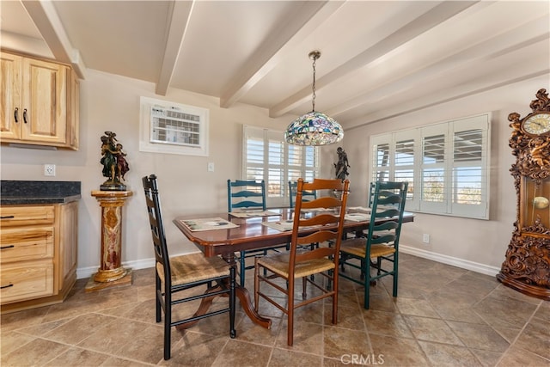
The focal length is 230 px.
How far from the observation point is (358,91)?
3.06 m

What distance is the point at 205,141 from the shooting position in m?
3.19

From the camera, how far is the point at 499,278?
2.47m

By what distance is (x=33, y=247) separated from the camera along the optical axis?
1815mm

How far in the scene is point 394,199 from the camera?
1.99 meters

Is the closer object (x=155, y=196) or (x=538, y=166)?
(x=155, y=196)

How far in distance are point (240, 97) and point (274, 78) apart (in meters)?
0.49

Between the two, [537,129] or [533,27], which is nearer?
[533,27]

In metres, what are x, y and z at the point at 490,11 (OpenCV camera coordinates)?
(1.56, -1.24, 1.64)

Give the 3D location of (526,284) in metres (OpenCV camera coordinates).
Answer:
(2.45, 0.99, 2.21)

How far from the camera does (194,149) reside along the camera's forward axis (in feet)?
10.2

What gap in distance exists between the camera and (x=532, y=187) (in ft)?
7.43

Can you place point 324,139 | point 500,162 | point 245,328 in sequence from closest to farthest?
point 245,328 < point 324,139 < point 500,162

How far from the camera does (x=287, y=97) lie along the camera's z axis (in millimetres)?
3316

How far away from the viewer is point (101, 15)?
171 centimetres

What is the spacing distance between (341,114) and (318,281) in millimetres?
2778

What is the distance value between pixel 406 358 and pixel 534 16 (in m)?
2.60

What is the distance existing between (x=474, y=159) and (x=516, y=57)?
1.11 m

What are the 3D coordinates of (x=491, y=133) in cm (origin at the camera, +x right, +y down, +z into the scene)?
(257, -59, 270)

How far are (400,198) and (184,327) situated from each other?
202 centimetres

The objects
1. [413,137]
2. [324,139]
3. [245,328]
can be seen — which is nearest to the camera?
[245,328]

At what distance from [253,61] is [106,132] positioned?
1648mm

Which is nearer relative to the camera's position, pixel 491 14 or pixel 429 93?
pixel 491 14
